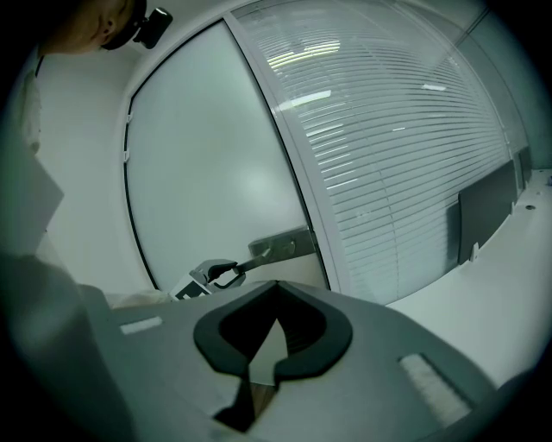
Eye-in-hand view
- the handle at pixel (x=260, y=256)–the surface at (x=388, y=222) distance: 33.6 cm
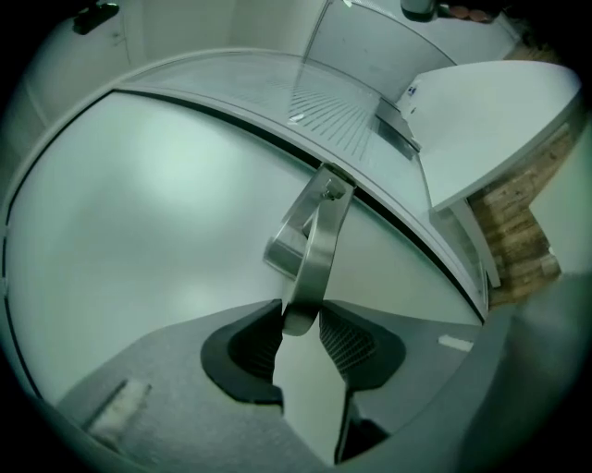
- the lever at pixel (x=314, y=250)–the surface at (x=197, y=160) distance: 22.0 cm
